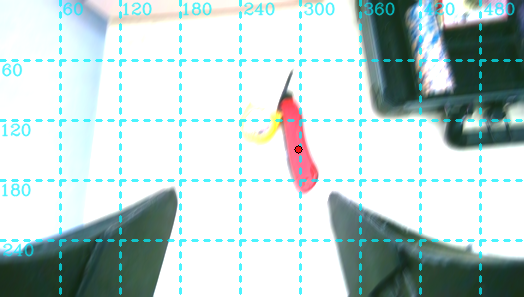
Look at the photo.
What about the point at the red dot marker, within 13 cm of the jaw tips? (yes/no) no
